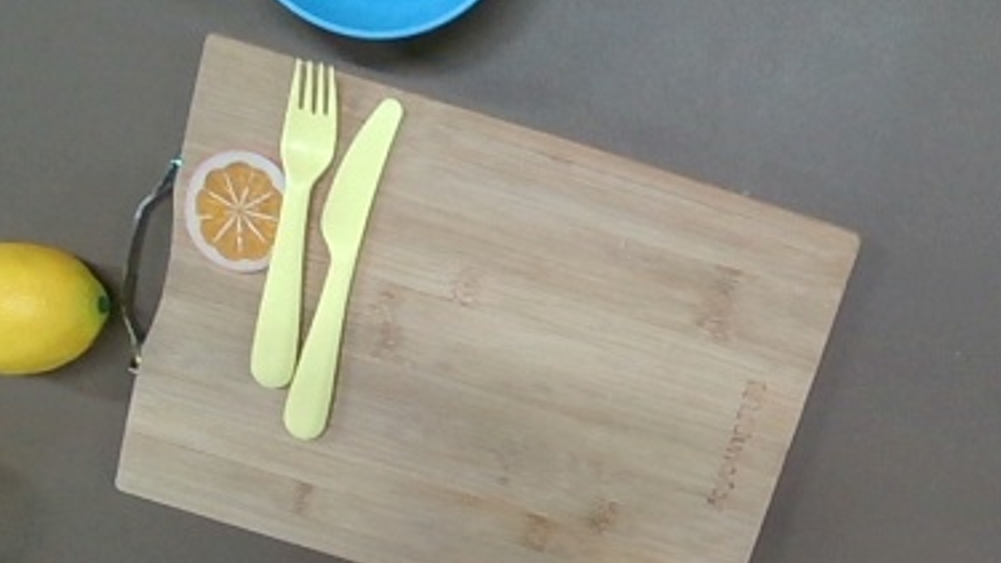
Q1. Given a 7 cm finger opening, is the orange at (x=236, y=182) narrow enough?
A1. yep

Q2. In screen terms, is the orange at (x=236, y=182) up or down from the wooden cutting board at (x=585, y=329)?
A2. up

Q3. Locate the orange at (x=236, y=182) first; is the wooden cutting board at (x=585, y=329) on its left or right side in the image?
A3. right

